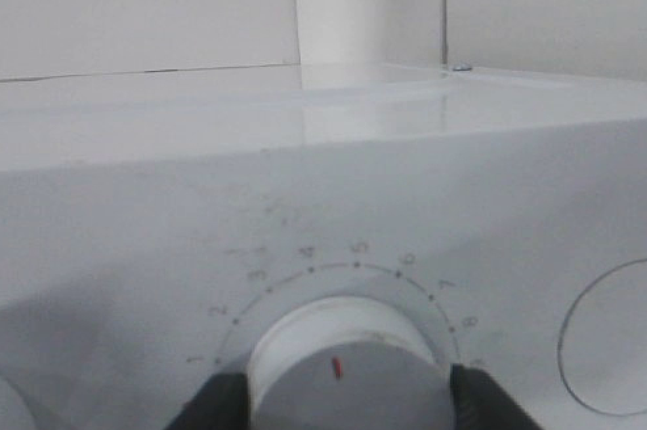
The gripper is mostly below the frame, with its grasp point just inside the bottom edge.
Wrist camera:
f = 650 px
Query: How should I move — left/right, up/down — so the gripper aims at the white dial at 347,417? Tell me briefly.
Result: Just 0.000 meters right and 0.007 meters up.
